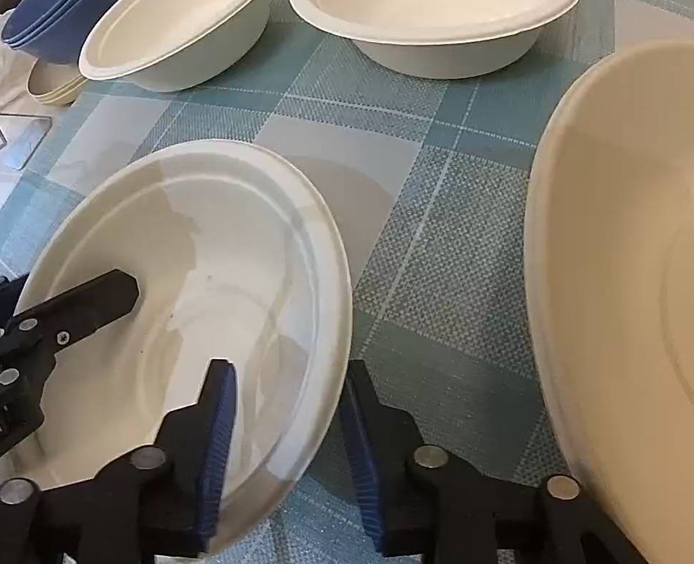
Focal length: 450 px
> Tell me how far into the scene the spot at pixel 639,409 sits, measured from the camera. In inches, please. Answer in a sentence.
The camera is separated from the spot at pixel 639,409 by 5 inches.
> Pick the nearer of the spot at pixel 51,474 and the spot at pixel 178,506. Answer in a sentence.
Of the spot at pixel 51,474 and the spot at pixel 178,506, the camera is closer to the spot at pixel 178,506.
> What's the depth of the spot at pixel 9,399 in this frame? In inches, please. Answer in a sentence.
From where the picture was taken, the spot at pixel 9,399 is about 4 inches away.
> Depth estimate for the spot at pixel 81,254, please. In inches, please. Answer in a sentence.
Looking through the camera, the spot at pixel 81,254 is about 6 inches away.
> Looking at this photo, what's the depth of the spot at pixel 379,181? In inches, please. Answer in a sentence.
The spot at pixel 379,181 lies at roughly 7 inches from the camera.
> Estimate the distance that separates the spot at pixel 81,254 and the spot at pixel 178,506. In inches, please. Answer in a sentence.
A string stretched from the spot at pixel 81,254 to the spot at pixel 178,506 would measure 5 inches.
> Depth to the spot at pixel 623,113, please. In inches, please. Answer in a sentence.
The spot at pixel 623,113 appears at a camera distance of 5 inches.
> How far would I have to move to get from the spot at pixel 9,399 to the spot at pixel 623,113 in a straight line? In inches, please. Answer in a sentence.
A straight line from the spot at pixel 9,399 to the spot at pixel 623,113 would be 9 inches long.
